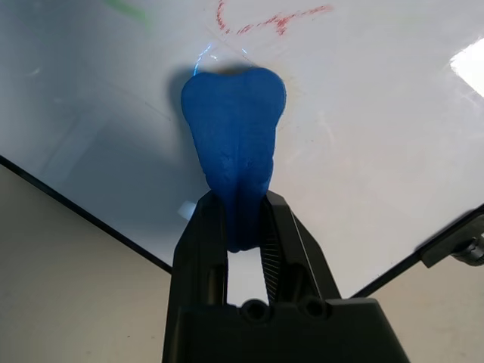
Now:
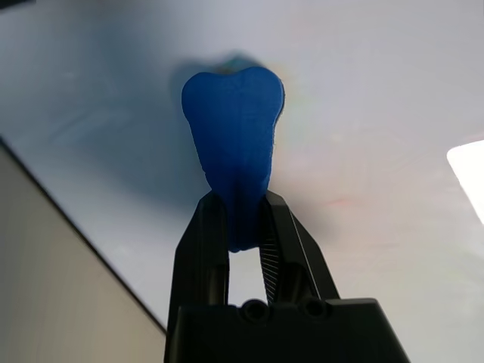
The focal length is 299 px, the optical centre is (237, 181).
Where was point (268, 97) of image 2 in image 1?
moved
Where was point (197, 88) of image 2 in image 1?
moved
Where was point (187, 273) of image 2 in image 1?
on the gripper
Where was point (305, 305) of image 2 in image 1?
on the gripper
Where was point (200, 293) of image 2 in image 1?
on the gripper
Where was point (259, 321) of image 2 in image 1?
on the gripper
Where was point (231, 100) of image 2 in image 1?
moved
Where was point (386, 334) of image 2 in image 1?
on the gripper
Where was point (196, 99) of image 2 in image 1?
moved
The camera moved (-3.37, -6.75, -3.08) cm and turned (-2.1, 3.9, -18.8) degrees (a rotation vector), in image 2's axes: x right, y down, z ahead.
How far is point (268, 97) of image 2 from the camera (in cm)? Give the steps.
Match in image 1: it moved, so can't triangulate
Depth ≈ 10.9 cm
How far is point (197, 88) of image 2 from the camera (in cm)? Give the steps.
Match in image 1: it moved, so can't triangulate
Depth ≈ 10.9 cm
